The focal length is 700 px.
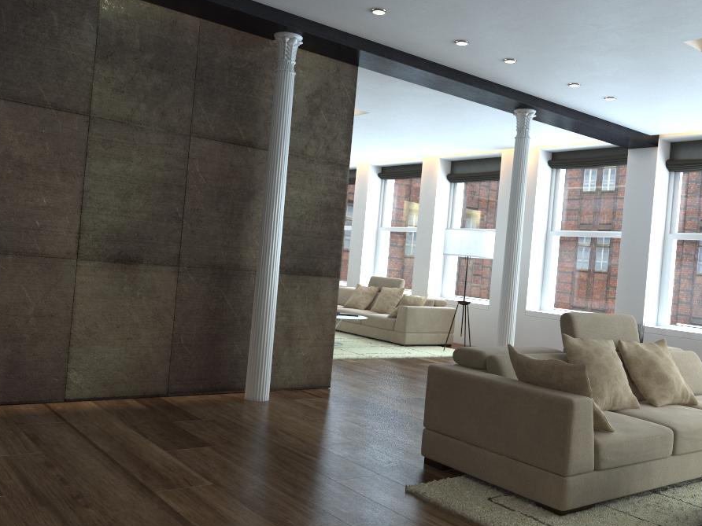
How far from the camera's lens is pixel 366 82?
7133 millimetres

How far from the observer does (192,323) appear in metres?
5.42

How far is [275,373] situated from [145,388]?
1.13 m

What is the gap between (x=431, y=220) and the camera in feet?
38.3

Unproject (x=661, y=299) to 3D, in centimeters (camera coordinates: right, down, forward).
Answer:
(391, 47, 877)

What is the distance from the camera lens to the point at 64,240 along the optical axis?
482 centimetres

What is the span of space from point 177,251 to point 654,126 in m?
5.67

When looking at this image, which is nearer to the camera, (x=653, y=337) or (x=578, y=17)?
(x=578, y=17)

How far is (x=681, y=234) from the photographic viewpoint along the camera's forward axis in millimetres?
8610

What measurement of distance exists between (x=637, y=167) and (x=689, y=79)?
2824mm

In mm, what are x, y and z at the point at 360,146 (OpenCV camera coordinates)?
(158, -1861, 11141)

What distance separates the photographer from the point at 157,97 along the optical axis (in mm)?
5155

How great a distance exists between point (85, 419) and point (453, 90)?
4.42m

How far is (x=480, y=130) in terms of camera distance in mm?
9037

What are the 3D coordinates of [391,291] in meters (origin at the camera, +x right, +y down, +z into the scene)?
(0.63, 0.44, 10.93)

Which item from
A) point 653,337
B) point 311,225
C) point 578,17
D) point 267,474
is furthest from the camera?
point 653,337

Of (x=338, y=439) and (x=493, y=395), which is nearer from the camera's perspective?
(x=493, y=395)

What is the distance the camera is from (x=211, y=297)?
217 inches

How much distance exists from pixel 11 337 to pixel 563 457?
355cm

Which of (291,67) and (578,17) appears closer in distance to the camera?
(578,17)

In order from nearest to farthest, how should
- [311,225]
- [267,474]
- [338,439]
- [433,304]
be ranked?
[267,474] < [338,439] < [311,225] < [433,304]

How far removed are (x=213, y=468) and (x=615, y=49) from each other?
4318mm

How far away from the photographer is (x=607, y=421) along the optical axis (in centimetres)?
358
